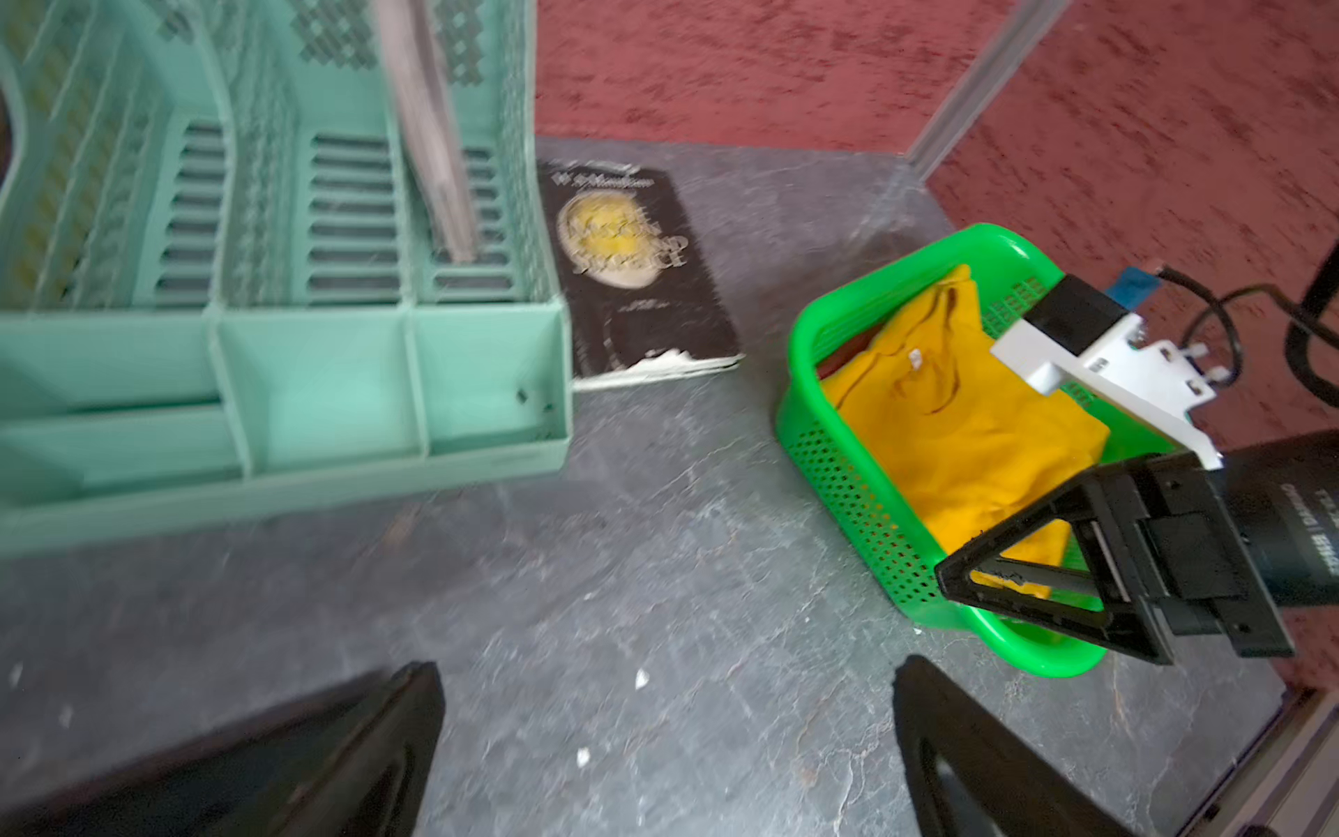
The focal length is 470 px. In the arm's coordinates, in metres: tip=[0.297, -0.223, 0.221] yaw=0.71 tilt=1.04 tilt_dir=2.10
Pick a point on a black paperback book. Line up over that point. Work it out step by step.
Black paperback book: pixel (653, 329)
Where the gripper would land: (557, 704)
Gap right in the image ≈ 0.046 m
Gap up in the image ≈ 0.250 m
Image right, in the arm's axes = (cos(yaw), sin(yaw)) = (cos(0.71), sin(0.71)) = (0.758, 0.652)
Image up, in the arm's axes = (-sin(yaw), cos(yaw)) = (-0.652, 0.758)
Move = gap right × image right + gap up × image up = 0.046 × (0.758, 0.652) + 0.250 × (-0.652, 0.758) = (-0.128, 0.219) m
New position = tip + move = (0.297, -0.223) + (-0.128, 0.219) = (0.169, -0.004) m
Distance to move = √((-0.128)² + 0.219²) = 0.254 m
Already lined up (within 0.02 m)? 0.254 ≥ 0.02, so no
